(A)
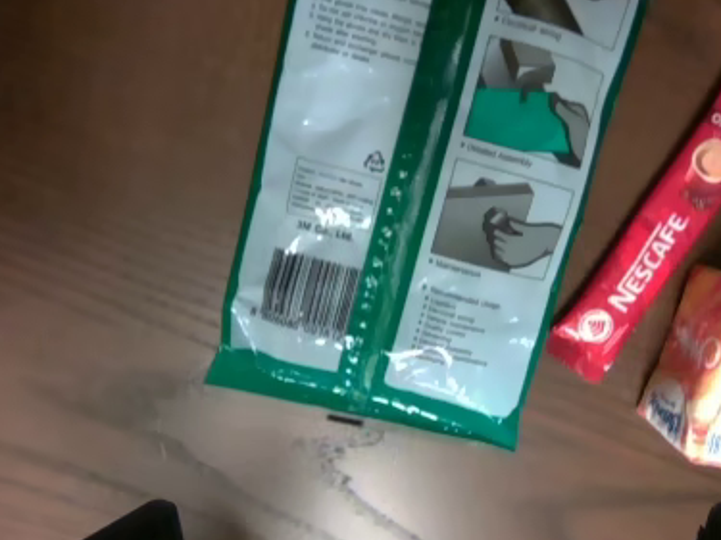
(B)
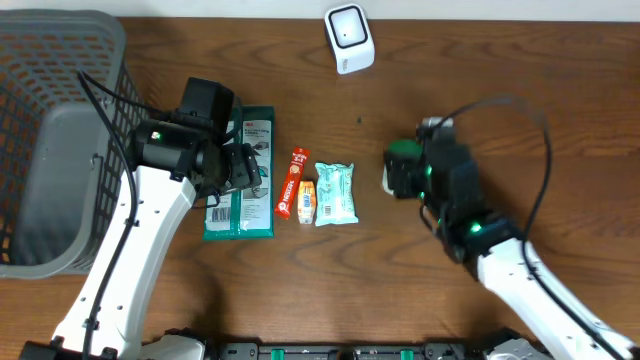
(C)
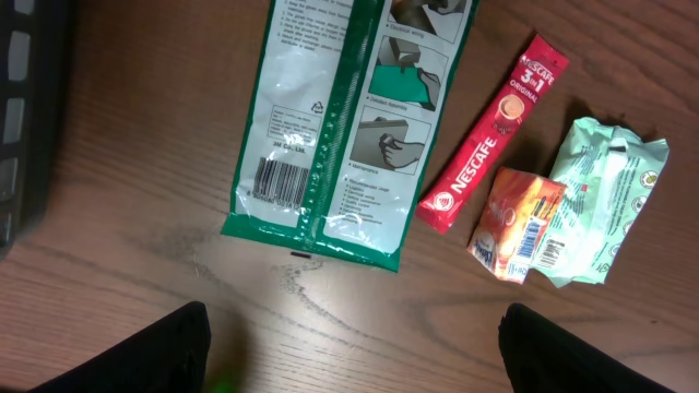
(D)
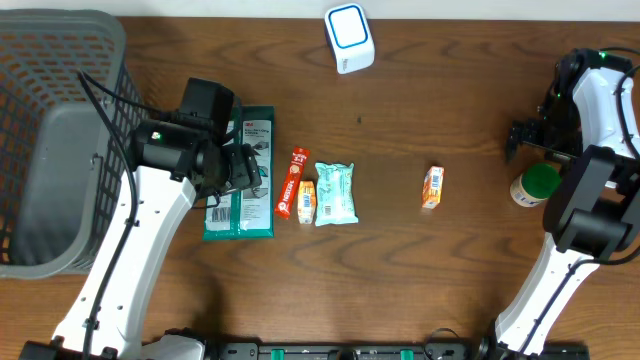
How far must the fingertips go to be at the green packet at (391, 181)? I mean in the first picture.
0.177m
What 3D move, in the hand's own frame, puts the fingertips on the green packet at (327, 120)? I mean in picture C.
left by 0.017m, up by 0.011m, forward by 0.174m
